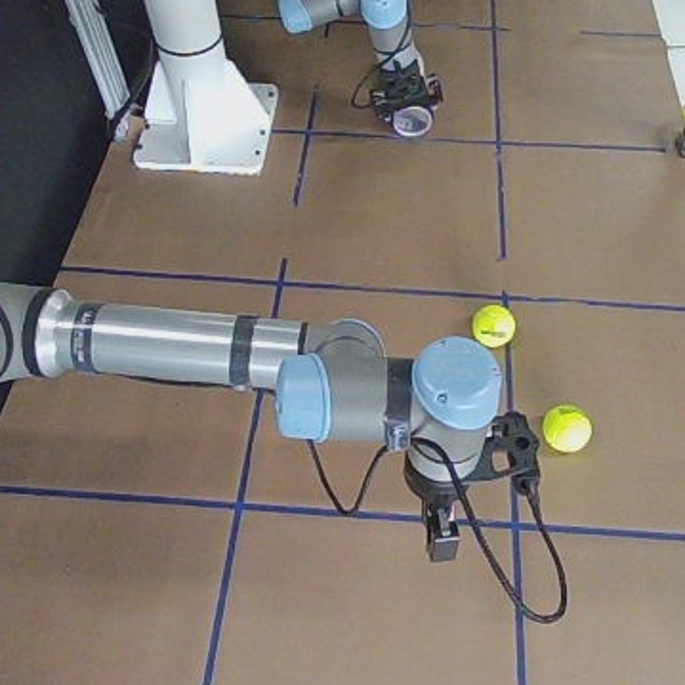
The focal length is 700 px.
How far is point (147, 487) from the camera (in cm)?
103.9
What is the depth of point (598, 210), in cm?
135.7
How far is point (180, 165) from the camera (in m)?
1.411
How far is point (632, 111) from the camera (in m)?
1.521
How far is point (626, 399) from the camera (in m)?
1.122
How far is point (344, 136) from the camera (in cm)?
147.0
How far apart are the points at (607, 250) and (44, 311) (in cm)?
97.1
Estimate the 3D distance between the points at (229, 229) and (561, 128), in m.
0.729
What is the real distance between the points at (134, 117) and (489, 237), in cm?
77.0
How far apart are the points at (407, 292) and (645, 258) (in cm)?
44.6
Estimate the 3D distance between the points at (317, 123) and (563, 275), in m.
0.615
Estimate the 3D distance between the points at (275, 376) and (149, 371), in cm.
13.2
